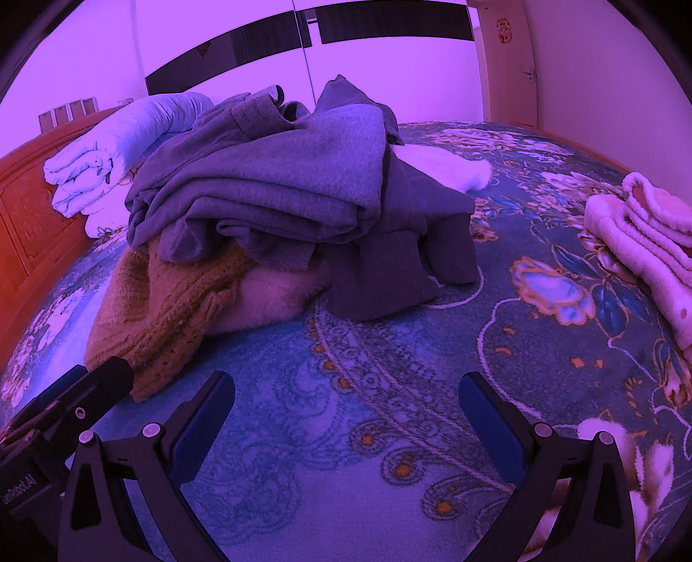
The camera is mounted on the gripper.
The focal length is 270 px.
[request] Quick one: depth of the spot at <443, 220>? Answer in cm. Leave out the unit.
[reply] 18.0
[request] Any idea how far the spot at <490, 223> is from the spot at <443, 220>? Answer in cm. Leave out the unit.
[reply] 11.5
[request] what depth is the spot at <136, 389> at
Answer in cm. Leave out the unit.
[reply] 14.9
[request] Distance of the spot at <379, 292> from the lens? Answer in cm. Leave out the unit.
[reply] 17.3
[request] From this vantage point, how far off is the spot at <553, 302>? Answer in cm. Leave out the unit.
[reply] 15.5
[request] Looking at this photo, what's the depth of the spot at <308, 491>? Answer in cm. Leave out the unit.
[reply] 9.7
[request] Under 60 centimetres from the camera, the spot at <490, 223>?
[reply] yes
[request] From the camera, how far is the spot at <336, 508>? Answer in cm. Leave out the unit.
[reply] 8.8
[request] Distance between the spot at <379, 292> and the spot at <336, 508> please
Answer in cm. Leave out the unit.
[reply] 13.1
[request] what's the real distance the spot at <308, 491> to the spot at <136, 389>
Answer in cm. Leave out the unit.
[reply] 15.9
